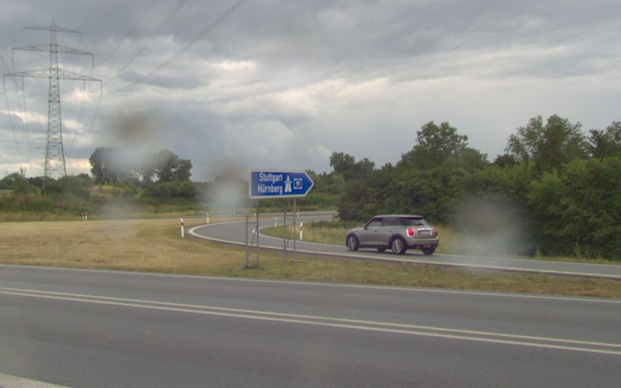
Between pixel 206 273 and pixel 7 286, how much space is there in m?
5.01

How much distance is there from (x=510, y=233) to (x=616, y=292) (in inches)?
1198

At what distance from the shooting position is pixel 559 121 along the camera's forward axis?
7610cm

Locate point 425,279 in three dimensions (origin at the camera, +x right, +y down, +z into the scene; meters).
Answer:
(2.60, 1.88, 13.76)

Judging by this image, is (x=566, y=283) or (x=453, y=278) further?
(x=453, y=278)

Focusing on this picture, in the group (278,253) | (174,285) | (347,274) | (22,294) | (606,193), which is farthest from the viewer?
(606,193)

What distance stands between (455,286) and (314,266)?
5.42 meters

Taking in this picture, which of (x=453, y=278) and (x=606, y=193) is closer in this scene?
(x=453, y=278)

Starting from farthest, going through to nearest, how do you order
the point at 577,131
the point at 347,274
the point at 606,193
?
the point at 577,131 → the point at 606,193 → the point at 347,274

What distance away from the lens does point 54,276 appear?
13.8 meters

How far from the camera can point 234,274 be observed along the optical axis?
45.5 ft

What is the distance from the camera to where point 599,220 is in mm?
33975

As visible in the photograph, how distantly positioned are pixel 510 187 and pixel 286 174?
90.1ft

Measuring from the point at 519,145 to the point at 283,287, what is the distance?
2723 inches

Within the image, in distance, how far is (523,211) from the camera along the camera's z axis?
1605 inches

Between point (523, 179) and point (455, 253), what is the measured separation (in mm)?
21805

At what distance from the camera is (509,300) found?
9.95m

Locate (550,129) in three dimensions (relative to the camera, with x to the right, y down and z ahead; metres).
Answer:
(28.99, -7.56, 74.24)

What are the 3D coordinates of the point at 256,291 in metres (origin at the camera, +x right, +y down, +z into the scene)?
(-1.00, 1.74, 10.84)

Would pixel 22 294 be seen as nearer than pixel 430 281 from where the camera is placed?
Yes

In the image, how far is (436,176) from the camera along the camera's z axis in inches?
2782

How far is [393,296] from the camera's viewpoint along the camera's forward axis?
1028cm

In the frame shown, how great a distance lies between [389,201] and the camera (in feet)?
222
